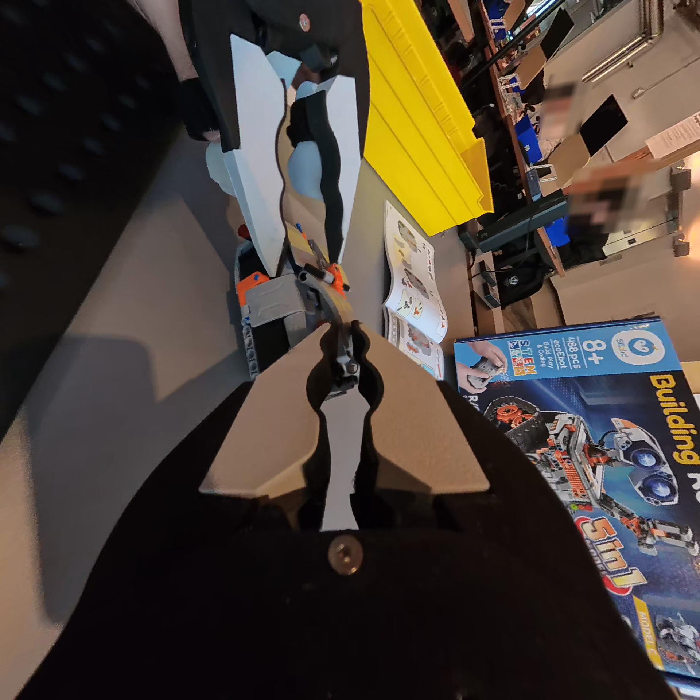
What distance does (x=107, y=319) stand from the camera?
154 mm

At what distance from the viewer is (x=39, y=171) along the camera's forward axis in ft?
0.44

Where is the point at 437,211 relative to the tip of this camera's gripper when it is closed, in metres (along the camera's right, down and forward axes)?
(0.136, -0.201, 0.300)

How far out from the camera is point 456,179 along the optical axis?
401 millimetres

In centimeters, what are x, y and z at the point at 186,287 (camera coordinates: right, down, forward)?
(-10.5, -4.0, 18.7)

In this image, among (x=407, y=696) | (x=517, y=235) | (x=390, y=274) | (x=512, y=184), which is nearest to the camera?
(x=407, y=696)

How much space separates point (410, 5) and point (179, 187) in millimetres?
465

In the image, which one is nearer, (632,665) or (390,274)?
(632,665)

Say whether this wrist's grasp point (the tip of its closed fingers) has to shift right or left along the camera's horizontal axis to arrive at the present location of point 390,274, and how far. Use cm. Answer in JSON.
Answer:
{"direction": "right", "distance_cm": 5.4}

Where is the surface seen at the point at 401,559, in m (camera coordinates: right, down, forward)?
(0.009, 0.035, 0.049)

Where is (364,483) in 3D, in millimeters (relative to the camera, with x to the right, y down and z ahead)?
(12, 112, 246)

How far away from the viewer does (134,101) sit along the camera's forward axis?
0.571 ft

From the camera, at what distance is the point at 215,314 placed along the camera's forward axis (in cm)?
19.7

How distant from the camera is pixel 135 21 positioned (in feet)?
0.61

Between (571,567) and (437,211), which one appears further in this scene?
(437,211)

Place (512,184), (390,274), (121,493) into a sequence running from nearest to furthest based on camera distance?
(121,493), (390,274), (512,184)

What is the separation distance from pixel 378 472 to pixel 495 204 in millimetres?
2821

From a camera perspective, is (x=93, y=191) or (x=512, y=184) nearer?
(x=93, y=191)

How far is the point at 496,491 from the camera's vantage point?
6.4 centimetres

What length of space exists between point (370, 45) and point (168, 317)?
1.127 feet

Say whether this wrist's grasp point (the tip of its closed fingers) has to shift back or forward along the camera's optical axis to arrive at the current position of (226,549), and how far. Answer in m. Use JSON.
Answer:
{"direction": "back", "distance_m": 0.102}

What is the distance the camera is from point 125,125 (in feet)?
0.55

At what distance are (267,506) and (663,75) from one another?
26.111 feet

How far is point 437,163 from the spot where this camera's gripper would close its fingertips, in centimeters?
35.2

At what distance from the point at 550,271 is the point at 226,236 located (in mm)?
2759

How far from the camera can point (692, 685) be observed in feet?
0.76

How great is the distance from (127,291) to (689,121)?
4.13 metres
